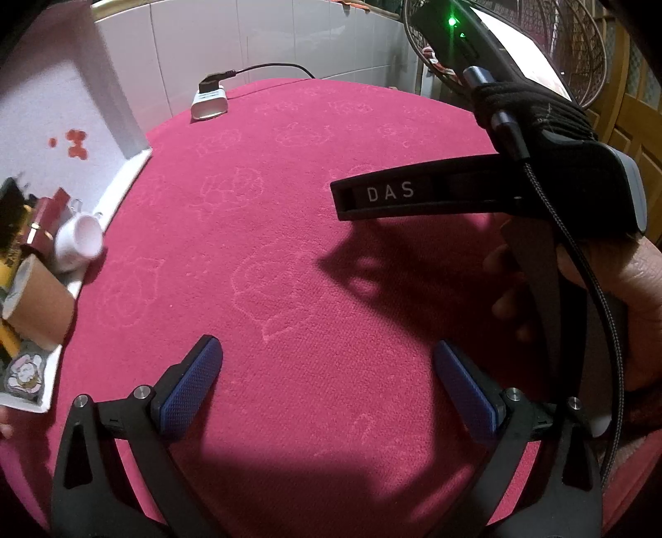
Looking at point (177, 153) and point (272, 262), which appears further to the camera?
point (177, 153)

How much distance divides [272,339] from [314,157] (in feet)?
0.507

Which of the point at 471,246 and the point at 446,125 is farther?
the point at 446,125

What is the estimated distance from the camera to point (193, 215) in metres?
0.158

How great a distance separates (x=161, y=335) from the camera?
106 mm

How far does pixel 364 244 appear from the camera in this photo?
0.145 metres

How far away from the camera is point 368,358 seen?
10.7 cm

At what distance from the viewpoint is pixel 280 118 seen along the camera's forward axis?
0.258 m

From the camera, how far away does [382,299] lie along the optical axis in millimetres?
124

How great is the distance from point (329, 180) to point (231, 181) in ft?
0.253

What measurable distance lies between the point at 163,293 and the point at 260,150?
157mm

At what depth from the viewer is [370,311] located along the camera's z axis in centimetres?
12.0

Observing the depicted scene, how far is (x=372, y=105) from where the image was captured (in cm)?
28.7

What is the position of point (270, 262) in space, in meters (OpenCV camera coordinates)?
(-0.030, -0.005, 0.135)

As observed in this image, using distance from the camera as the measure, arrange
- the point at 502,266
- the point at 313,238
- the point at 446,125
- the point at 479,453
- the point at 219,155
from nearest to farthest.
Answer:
the point at 479,453 < the point at 502,266 < the point at 313,238 < the point at 219,155 < the point at 446,125

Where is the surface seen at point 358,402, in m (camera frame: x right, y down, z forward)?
(0.013, 0.054, 0.094)

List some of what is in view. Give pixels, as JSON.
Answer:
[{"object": "round badge", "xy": [25, 373]}, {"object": "brown cardboard tube", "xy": [39, 304]}, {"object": "white bottle", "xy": [81, 244]}, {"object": "white cardboard box", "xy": [70, 103]}]

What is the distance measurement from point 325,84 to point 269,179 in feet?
1.063
